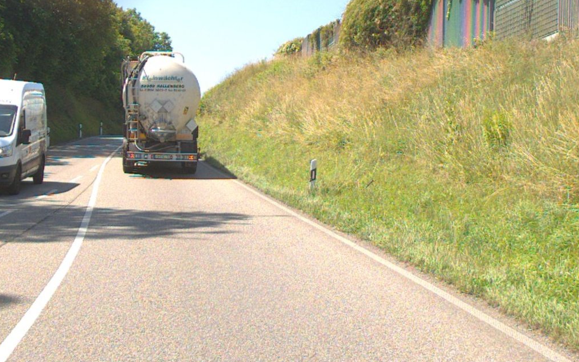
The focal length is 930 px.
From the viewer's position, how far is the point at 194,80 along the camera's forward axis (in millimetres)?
29233

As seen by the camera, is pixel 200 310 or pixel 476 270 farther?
pixel 476 270

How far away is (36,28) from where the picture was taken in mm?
55687

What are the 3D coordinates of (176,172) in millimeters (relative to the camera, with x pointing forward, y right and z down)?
(31495, -3859, -269)

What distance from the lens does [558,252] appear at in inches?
419

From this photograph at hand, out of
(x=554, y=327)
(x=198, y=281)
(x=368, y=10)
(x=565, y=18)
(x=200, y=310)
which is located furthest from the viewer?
(x=368, y=10)

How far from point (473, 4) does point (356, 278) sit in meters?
25.4

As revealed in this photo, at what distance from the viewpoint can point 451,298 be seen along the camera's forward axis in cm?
883

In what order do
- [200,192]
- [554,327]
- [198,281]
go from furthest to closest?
1. [200,192]
2. [198,281]
3. [554,327]

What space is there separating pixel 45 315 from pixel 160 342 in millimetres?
1604

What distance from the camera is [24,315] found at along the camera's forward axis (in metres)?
8.05

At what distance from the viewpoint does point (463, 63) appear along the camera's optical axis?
26239mm

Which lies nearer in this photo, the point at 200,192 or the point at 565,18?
the point at 200,192

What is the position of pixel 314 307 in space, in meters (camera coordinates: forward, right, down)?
(8.46, 0.22, 1.09)

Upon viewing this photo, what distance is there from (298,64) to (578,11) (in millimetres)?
25448

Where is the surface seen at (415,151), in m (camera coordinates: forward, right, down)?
(21.87, 2.95, -0.65)

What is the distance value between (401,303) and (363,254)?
339 cm

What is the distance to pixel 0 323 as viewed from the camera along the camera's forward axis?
7667 mm

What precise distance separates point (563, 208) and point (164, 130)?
1776 centimetres

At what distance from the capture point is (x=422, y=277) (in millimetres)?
10064

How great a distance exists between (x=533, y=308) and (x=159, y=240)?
6735mm

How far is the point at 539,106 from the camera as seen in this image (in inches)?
694

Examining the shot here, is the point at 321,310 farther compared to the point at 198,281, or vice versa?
the point at 198,281
